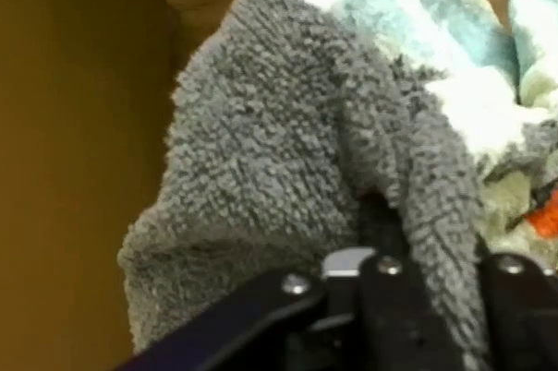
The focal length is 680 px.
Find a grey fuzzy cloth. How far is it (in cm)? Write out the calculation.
Location: (312, 129)
Edges: (167, 160), (478, 190)
Apparent span = sqrt((478 - 167)^2 + (190 - 160)^2) = 312 px
Physical span ≈ 7.0 cm
Depth = focal length * physical span / apparent span = 680 * 7.0 / 312 = 15.3 cm
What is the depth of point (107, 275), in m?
0.938
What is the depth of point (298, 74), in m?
0.155
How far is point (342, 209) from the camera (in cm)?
15.5
